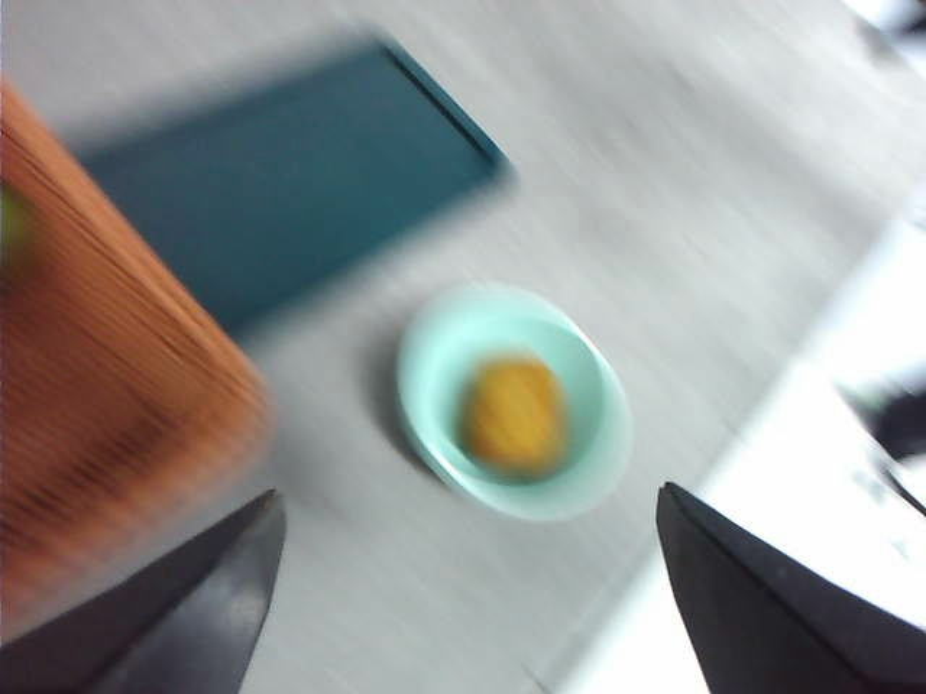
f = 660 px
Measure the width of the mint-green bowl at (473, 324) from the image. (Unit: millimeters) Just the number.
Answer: 158
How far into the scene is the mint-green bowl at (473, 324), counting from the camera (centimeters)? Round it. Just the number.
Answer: 41
